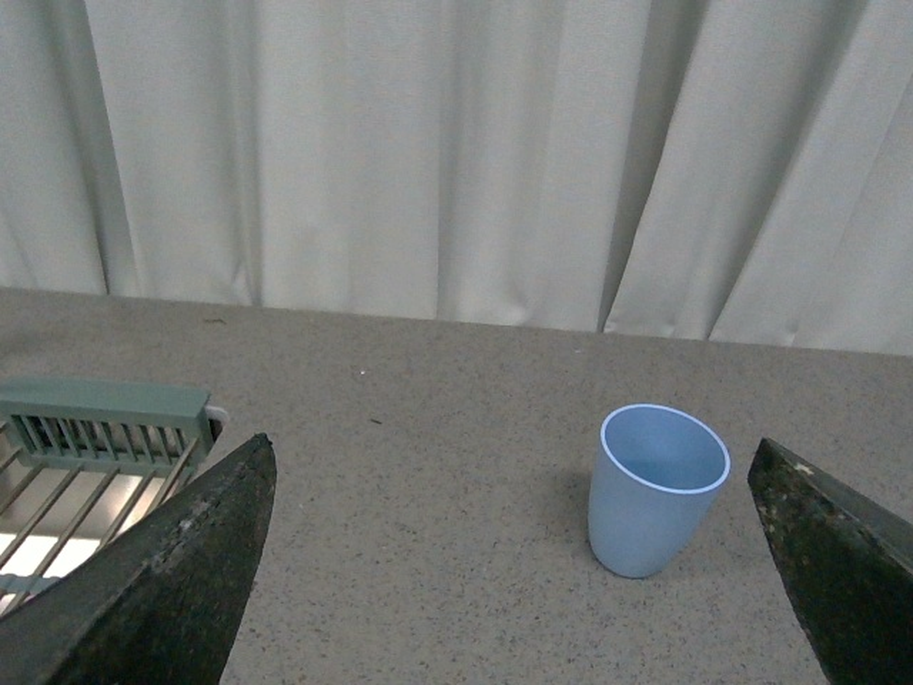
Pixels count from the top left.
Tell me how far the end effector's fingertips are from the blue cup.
335mm

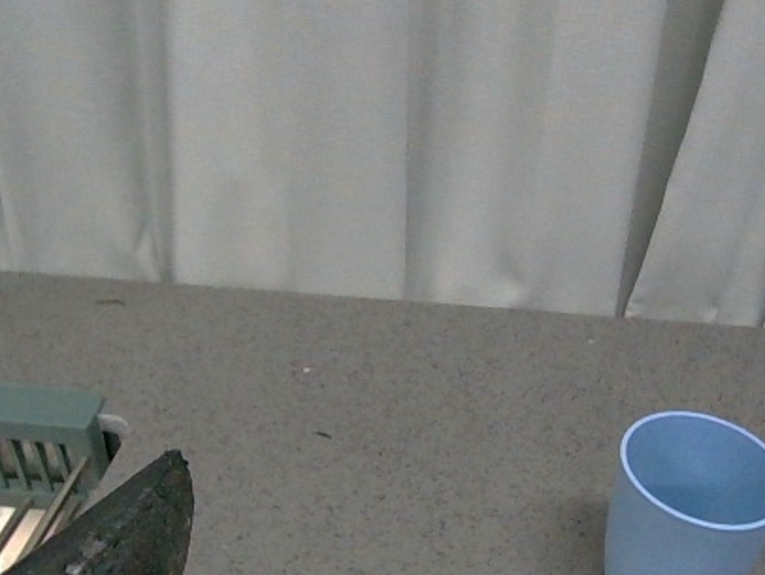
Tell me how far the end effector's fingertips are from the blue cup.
333mm

